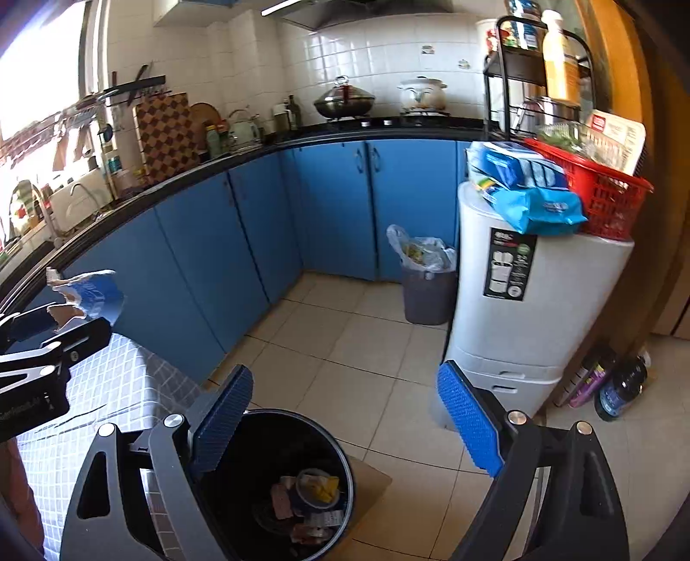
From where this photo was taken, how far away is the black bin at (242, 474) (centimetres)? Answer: 36 cm from the camera.
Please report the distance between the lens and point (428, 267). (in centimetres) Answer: Around 96 cm.
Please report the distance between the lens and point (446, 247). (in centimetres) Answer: Depth: 112 cm.
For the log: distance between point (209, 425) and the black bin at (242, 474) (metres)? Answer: 0.41 m or so.
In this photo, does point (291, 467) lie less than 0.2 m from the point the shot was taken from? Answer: no
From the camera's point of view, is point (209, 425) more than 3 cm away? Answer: yes
